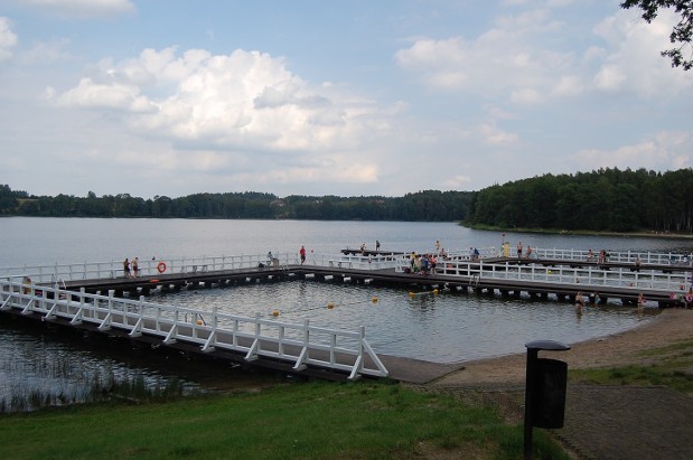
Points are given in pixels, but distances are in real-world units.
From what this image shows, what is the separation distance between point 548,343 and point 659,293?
110ft

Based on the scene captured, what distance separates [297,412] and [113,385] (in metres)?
7.87

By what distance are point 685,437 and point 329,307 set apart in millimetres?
27177

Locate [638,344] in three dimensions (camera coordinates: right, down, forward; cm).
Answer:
(1140, 446, 2337)

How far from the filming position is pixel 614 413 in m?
10.8

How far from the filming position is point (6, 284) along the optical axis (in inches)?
1242

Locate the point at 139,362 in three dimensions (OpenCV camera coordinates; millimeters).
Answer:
(-7476, 4775, 21711)

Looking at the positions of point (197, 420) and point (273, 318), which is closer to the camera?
point (197, 420)

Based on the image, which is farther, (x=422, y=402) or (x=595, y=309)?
(x=595, y=309)

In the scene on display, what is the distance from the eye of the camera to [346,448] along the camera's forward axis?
873 centimetres

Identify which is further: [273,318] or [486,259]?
[486,259]

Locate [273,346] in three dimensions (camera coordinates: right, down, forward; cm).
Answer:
(-258, 413, 2130)

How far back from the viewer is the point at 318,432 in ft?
32.4

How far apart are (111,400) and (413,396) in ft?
28.9

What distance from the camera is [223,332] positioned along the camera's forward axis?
20765 mm

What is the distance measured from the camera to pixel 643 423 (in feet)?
33.4

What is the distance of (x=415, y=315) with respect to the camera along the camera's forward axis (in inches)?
1325

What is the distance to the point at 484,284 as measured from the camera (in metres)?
43.1

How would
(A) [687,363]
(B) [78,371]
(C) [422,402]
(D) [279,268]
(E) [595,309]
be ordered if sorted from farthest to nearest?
(D) [279,268], (E) [595,309], (B) [78,371], (A) [687,363], (C) [422,402]

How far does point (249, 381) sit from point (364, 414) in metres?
7.96

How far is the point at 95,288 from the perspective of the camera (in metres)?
38.6

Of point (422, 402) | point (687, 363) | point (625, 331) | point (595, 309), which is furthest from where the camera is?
point (595, 309)

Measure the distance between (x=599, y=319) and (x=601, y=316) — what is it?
1.31m
